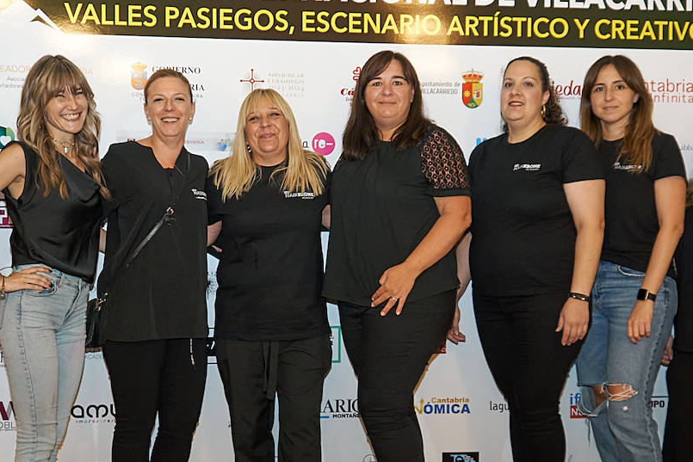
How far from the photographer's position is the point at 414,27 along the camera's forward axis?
3.47 meters

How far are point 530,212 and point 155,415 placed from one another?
1436 millimetres

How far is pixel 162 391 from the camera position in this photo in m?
2.90

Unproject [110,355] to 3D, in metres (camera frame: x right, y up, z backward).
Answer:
(-0.78, -0.41, -2.82)

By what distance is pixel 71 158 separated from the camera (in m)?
2.75

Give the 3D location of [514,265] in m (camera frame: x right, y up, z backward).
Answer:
(0.56, -0.12, -2.91)

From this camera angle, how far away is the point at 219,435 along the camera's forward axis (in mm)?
3338

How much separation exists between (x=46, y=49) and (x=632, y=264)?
2.27 metres

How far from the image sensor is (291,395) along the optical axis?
288cm

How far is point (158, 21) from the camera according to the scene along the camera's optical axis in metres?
3.31

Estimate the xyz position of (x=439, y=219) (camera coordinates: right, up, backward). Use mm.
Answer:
(298, 35, -2793)

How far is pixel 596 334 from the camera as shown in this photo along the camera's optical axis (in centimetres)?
313

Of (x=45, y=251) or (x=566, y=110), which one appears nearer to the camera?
(x=45, y=251)

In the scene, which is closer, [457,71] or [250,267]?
[250,267]

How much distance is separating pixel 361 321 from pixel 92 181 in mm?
977

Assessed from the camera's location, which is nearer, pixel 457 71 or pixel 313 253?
pixel 313 253

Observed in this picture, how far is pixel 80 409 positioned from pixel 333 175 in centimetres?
134

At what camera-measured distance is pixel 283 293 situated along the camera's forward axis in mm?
2855

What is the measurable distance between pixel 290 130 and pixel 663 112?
161 centimetres

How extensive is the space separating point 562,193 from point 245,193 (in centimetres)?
106

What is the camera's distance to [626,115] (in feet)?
10.2
